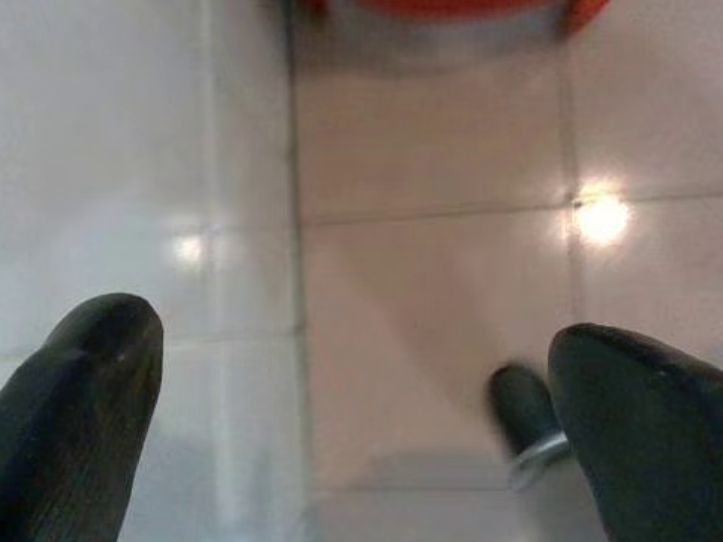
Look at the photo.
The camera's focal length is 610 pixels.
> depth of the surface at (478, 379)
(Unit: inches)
25.1 in.
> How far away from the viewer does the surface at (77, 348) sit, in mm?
75 mm.
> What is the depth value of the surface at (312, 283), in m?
0.658 m.
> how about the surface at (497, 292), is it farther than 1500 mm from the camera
No.
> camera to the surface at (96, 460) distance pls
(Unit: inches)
2.7 in.
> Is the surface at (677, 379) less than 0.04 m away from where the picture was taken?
No.
